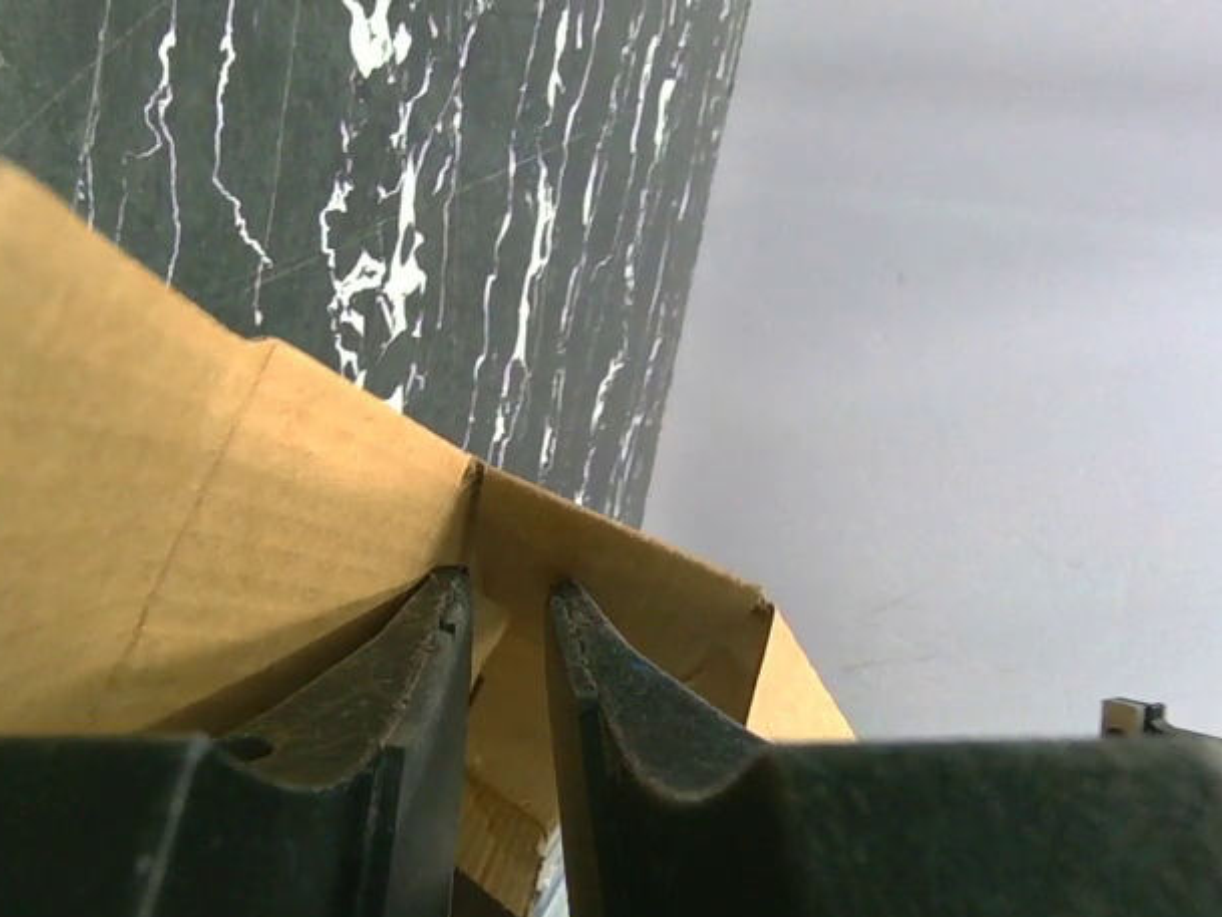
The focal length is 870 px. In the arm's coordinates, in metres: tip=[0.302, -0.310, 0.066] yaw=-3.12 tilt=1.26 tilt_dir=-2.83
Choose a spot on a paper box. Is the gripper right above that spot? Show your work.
Paper box: at (105, 520)
Spot straight below the gripper: (504, 593)
Offset right in the picture ~ -0.057 m
Offset up in the picture ~ 0.050 m
Picture right, in the arm's axes = (cos(yaw), sin(yaw)) = (cos(-3.12), sin(-3.12)) = (-1.000, -0.022)
Picture up, in the arm's axes = (-sin(yaw), cos(yaw)) = (0.022, -1.000)
Move = offset right * picture right + offset up * picture up = -0.057 * (-1.000, -0.022) + 0.050 * (0.022, -1.000) = (0.058, -0.049) m
Goal = tip + move = (0.302, -0.310) + (0.058, -0.049) = (0.360, -0.359) m
Length of the move = sqrt(0.058**2 + (-0.049)**2) = 0.076 m
Lined up (within 0.02 m)? 0.076 >= 0.02, so no
